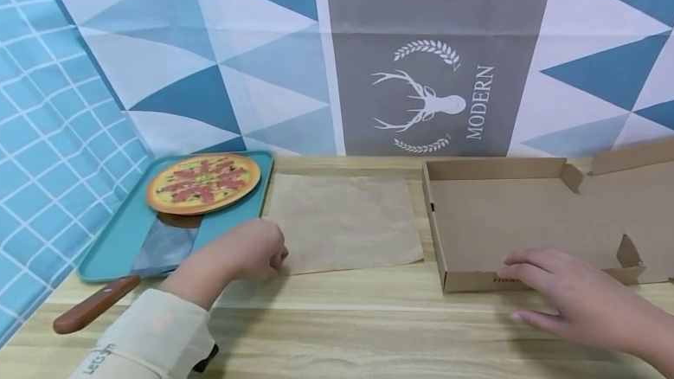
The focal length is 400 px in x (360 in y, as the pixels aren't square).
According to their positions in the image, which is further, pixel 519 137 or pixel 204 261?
pixel 519 137

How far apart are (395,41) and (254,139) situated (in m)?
0.329

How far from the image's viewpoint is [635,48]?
1.703 ft

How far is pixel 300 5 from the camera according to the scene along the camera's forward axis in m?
0.566

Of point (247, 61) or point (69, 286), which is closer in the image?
point (69, 286)

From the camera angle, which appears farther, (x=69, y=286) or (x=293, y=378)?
(x=69, y=286)

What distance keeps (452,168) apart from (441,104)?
0.120m

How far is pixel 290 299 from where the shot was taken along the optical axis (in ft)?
1.671

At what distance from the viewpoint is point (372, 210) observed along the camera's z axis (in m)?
0.619

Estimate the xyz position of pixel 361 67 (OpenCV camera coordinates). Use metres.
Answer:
(0.038, -0.212, 0.624)

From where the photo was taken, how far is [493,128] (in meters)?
0.660

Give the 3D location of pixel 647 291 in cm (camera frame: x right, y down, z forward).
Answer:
(38.5, 14.2, 45.4)

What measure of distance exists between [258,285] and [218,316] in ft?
0.187

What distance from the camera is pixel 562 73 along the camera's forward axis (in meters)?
0.565

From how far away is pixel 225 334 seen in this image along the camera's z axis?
48.1cm

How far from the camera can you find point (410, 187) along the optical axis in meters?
0.650

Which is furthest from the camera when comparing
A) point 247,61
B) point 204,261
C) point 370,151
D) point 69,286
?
point 370,151

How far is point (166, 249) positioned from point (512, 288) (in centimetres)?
68.2

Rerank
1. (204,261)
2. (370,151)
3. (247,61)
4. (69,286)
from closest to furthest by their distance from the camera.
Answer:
(204,261) < (69,286) < (247,61) < (370,151)

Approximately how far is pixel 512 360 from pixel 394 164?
15.98 inches

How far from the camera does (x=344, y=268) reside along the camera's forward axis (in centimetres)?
54.1

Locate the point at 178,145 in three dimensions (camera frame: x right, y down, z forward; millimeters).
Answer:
(-290, -92, 797)

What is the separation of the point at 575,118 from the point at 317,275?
1.644 ft
